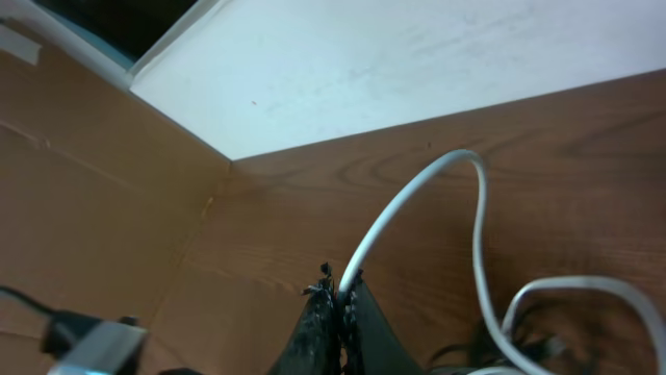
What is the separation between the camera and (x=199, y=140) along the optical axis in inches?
40.47

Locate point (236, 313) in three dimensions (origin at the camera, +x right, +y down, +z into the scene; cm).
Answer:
(-19.0, 25.9, 68.7)

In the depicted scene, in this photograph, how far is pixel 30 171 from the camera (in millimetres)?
744

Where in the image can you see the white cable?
(479, 229)

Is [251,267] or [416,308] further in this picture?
[251,267]

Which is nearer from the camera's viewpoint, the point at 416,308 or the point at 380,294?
the point at 416,308

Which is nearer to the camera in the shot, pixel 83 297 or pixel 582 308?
pixel 582 308

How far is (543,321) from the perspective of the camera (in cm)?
35.3

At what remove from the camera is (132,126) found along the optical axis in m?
0.899

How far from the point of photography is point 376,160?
0.650 meters

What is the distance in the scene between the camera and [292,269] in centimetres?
64.6

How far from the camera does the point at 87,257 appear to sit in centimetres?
80.9

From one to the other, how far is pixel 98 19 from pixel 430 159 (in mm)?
839

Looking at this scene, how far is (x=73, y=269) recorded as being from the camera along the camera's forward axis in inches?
31.02

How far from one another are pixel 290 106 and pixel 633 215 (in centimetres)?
59.3

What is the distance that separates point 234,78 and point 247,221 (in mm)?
341

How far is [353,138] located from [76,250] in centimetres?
70.5

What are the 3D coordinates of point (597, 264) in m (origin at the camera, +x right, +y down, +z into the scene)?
(0.279, 0.081, 0.348)
